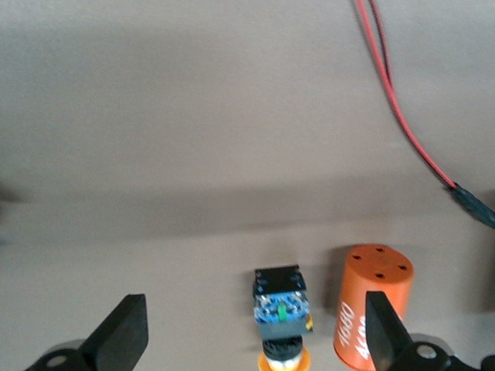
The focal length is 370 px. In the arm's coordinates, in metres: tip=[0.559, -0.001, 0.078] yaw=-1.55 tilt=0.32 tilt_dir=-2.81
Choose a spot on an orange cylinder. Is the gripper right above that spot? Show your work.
Orange cylinder: at (375, 267)
Where the gripper would land: (251, 204)
Offset right in the picture ≈ 0.078 m
Offset up in the picture ≈ -0.040 m
Picture right, in the arm's axes = (cos(yaw), sin(yaw)) = (cos(-1.55), sin(-1.55)) = (0.021, -1.000)
Picture up, in the arm's axes = (-sin(yaw), cos(yaw)) = (1.000, 0.021)
Move = offset right × picture right + offset up × picture up = 0.078 × (0.021, -1.000) + (-0.040) × (1.000, 0.021) = (-0.038, -0.079) m
New position = tip + move = (0.559, -0.001) + (-0.038, -0.079) = (0.521, -0.080) m
Distance to move = √((-0.038)² + (-0.079)²) = 0.088 m
Lined up (within 0.02 m)? 0.088 ≥ 0.02, so no
